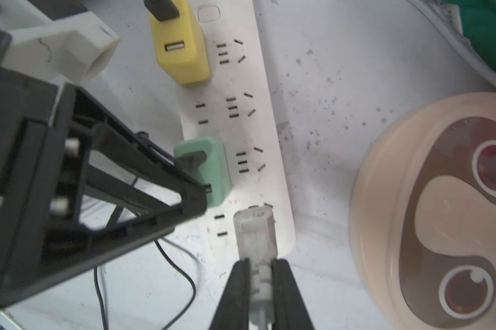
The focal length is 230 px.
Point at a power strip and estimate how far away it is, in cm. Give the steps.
Position in the image: (225, 107)
Edges: (181, 123), (271, 107)
Span in pixels = √((271 − 181)² + (123 − 107)²) = 91 px
Actual span ≈ 7.8 cm
Distance = focal length × actual span ÷ span in pixels = 230 × 7.8 ÷ 91 = 19.7 cm
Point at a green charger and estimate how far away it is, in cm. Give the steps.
Position in the image: (207, 169)
Edges: (192, 139), (226, 196)
Span in pixels = √((226 − 192)² + (196 − 139)²) = 66 px
Actual span ≈ 3.9 cm
Distance = focal length × actual span ÷ span in pixels = 230 × 3.9 ÷ 66 = 13.6 cm
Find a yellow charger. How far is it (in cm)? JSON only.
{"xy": [178, 37], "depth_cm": 15.5}
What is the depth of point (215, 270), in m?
0.203
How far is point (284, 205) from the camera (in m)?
0.192
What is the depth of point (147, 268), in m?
0.203
